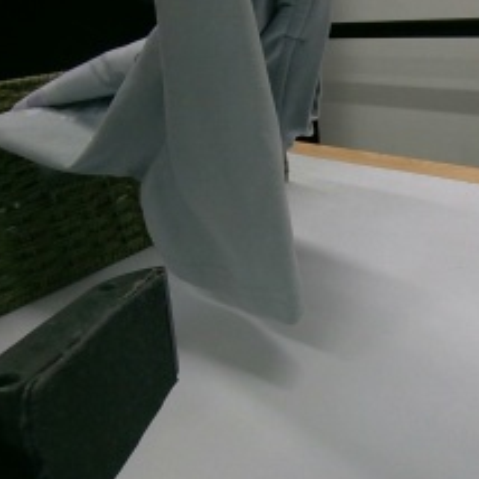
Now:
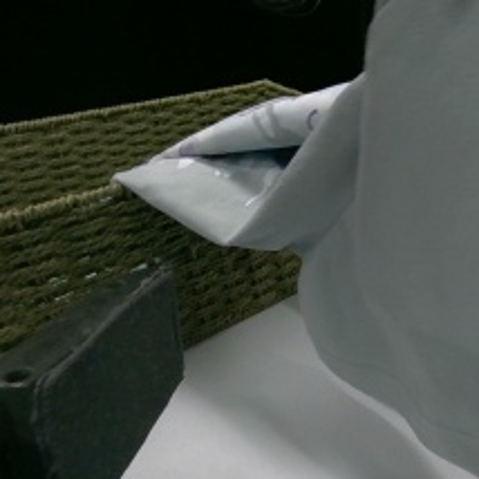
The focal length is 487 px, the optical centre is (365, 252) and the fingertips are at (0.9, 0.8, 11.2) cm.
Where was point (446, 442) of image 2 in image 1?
[252, 299]
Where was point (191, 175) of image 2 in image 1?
[38, 120]
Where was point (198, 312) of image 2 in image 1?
[65, 255]
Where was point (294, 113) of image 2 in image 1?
[122, 57]
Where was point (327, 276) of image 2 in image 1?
[161, 193]
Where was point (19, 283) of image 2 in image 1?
out of view
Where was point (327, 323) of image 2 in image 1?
[168, 234]
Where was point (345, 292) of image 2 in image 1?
[176, 201]
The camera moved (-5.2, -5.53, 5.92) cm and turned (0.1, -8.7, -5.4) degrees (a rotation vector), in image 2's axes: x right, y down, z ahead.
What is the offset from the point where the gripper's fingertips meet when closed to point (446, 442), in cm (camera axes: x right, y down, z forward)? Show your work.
Match in image 1: (252, 299)
Lens distortion: small
Without the rotation = (252, 299) rotated by (-0.1, 8.7, 5.4) degrees = (324, 292)
Disparity in y = 292 - 442 = -150 px
Pixels from centre = 292 - 252 = 40 px
Depth = (focal length * move down - pixels from centre * move ahead) / disparity = (487 * (-5.53) - 40 * 5.92) / (-150) = (-2693.11 - 236.8) / (-150) = -2929.91 / (-150) = 19.5 cm
Right of the camera = (x - centre x) * depth / focal length = (446 - 365) * 19.5 / 487 = 3.2 cm
Down from the camera = (y - centre y) * depth / focal length = (442 - 252) * 19.5 / 487 = 7.6 cm
Offset = (right, down, depth) - fingertips = (3.2, 7.6, 19.5) - (0.9, 0.8, 11.2) = (2.3, 6.8, 8.3) cm
Between the fingers? no
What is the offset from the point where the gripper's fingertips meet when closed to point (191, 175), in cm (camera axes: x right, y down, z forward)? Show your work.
Match in image 1: (38, 120)
Lens distortion: small
Without the rotation = (38, 120) rotated by (-0.1, 8.7, 5.4) degrees = (148, 107)
Disparity in y = 107 - 175 = -68 px
Pixels from centre = 107 - 252 = -145 px
Depth = (focal length * move down - pixels from centre * move ahead) / disparity = (487 * (-5.53) - (-145) * 5.92) / (-68) = (-2693.11 - (-858.4)) / (-68) = -1834.71 / (-68) = 27.0 cm
Right of the camera = (x - centre x) * depth / focal length = (191 - 365) * 27.0 / 487 = -9.6 cm
Down from the camera = (y - centre y) * depth / focal length = (175 - 252) * 27.0 / 487 = -4.3 cm
Offset = (right, down, depth) - fingertips = (-9.6, -4.3, 27.0) - (0.9, 0.8, 11.2) = (-10.5, -5.1, 15.8) cm
Between the fingers? no
